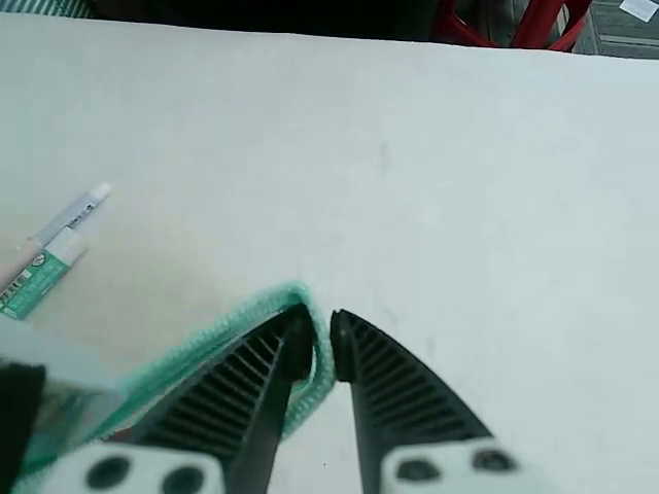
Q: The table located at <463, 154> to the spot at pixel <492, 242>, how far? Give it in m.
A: 0.074 m
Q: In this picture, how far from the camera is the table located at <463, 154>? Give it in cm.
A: 36.2 cm
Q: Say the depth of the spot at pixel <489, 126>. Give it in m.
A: 0.370 m
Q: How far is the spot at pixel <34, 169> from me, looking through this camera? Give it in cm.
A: 35.6 cm
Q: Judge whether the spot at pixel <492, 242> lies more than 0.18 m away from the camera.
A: Yes
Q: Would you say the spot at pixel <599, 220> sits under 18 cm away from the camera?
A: No
